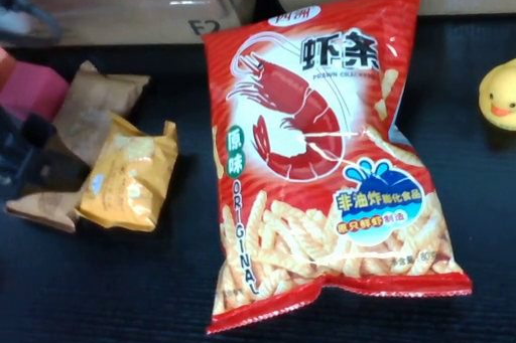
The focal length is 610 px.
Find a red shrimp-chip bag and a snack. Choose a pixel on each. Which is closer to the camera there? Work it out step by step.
Red shrimp-chip bag: pixel (328, 203), depth ≈ 35.5 cm
Snack: pixel (124, 196), depth ≈ 42.5 cm
Compare the depths: 35.5 < 42.5
Closer: red shrimp-chip bag
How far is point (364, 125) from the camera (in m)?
0.364
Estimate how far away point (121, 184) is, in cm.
42.9
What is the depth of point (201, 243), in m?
0.426
